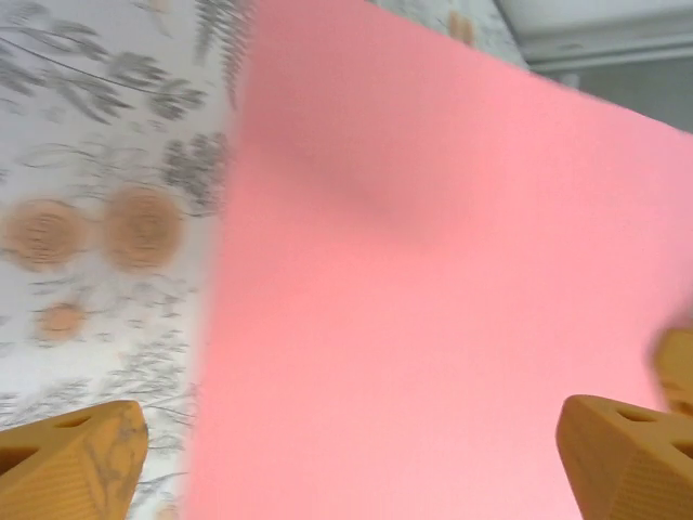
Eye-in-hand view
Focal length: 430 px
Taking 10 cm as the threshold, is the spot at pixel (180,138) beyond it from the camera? Yes
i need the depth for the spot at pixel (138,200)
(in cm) 20.1 cm
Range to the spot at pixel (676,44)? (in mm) 609 mm
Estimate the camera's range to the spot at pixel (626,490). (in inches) 2.9 in
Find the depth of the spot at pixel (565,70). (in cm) 69.8 cm
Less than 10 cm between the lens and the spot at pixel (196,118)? No
